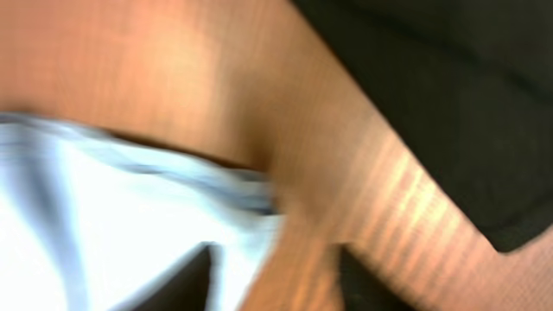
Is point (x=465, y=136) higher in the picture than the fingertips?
Yes.

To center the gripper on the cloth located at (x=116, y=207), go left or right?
Left, that's it.

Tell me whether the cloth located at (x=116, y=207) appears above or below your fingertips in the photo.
The cloth located at (x=116, y=207) appears above the fingertips in the photo.

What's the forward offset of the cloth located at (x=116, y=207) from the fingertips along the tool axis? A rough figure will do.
0.05 metres from the fingertips.

